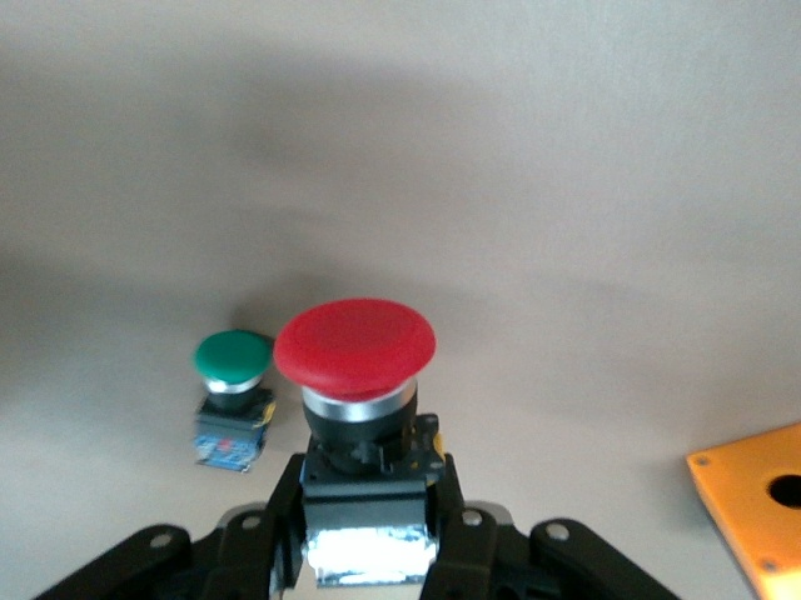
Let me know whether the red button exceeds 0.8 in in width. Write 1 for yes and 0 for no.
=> 1
